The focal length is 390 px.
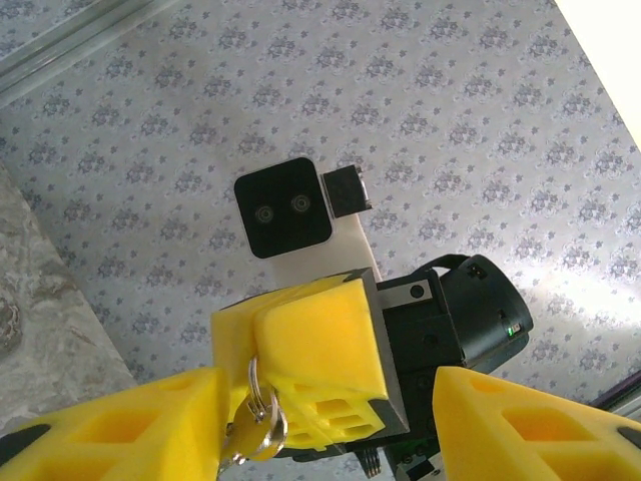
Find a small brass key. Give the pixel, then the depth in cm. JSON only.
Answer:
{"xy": [253, 429], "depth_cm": 8.7}

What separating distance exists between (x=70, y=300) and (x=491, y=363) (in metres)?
0.602

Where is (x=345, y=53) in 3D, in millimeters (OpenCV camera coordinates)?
(34, -327, 683)

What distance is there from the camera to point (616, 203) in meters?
0.692

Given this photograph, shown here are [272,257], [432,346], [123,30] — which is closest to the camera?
[432,346]

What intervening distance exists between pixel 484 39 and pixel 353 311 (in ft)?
2.414

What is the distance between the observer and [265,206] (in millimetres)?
185

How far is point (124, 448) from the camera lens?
0.189ft

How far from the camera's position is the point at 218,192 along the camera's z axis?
2.257 ft

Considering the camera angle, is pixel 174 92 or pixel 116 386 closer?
pixel 116 386

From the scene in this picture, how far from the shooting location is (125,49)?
2.230 feet

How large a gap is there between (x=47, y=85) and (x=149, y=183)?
24.8 cm

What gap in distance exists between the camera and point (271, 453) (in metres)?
0.088

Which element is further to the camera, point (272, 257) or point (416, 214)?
point (416, 214)

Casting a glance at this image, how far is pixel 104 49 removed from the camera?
2.229ft

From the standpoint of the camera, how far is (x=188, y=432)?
70 millimetres

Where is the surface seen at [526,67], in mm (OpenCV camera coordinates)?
(354, -305, 685)

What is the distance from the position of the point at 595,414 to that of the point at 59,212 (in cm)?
81.0
